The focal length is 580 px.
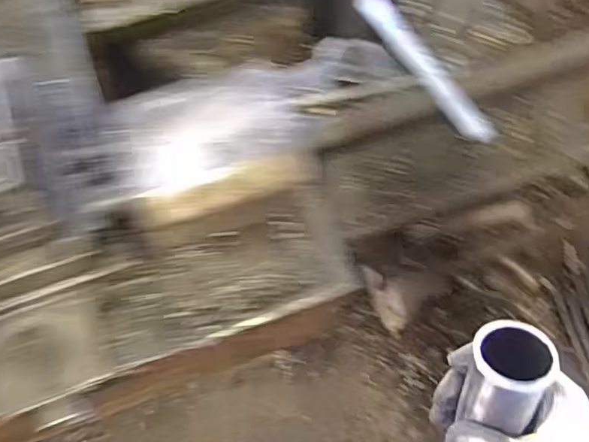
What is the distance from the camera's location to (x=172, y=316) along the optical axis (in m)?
0.521

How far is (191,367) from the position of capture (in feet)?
4.403

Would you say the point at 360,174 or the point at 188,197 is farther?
the point at 360,174

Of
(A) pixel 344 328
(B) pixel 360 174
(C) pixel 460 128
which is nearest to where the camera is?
(C) pixel 460 128

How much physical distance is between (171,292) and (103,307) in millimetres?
58

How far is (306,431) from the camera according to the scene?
4.280ft

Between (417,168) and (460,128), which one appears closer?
(460,128)

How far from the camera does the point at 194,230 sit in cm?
53.8

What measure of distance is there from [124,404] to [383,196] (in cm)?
93.2

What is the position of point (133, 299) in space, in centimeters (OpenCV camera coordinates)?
(-14.1, 7.1, 51.6)

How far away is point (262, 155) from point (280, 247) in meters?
0.115

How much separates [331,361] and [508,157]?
2.684 feet

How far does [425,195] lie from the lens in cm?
68.8

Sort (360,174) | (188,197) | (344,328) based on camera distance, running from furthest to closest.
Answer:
1. (344,328)
2. (360,174)
3. (188,197)

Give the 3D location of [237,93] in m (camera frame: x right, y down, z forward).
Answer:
(-0.045, -0.102, 0.479)

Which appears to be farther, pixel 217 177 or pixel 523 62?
pixel 523 62

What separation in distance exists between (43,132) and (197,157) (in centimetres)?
14.6

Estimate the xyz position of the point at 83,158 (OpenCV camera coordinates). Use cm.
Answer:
(-18.5, -5.3, 53.0)

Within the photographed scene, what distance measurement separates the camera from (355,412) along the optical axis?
1290mm

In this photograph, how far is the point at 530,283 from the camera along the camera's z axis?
1282 mm

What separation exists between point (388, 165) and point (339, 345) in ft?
2.575

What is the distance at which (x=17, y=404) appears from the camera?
0.502m

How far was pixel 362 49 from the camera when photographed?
620mm
